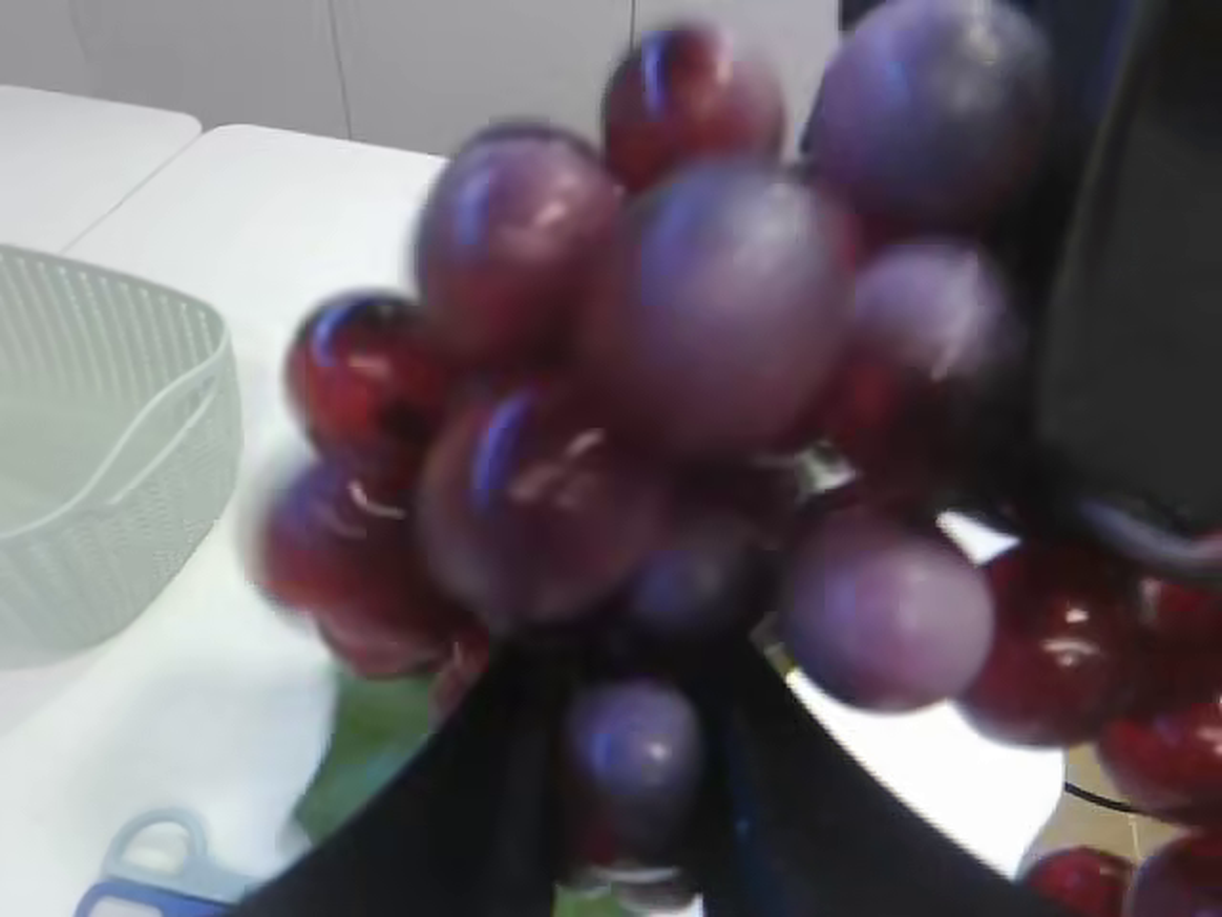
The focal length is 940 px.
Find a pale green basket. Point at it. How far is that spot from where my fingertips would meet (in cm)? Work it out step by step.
Where the fingertips would meet: at (629, 674), depth ≈ 12.0 cm
Pale green basket: at (96, 480), depth ≈ 34.4 cm
Forward = object depth - fingertip depth = 34.4 - 12.0 = 22.4 cm
Right of the fingertips ≈ -18.9 cm
Down from the fingertips ≈ -1.2 cm
Total distance = √(forward² + right² + down²) = √(22.4² + (-18.9)² + (-1.2)²) = 29.3 cm
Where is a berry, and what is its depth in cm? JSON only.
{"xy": [642, 763], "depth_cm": 8.5}
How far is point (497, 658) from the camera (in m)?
0.103
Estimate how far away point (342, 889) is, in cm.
6.4
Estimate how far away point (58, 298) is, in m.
0.457
